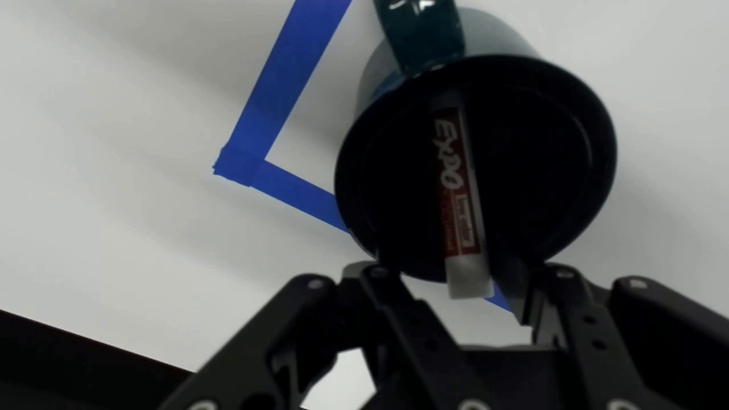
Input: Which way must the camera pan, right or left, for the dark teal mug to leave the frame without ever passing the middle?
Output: Left.
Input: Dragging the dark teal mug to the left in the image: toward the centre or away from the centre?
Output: Toward the centre.
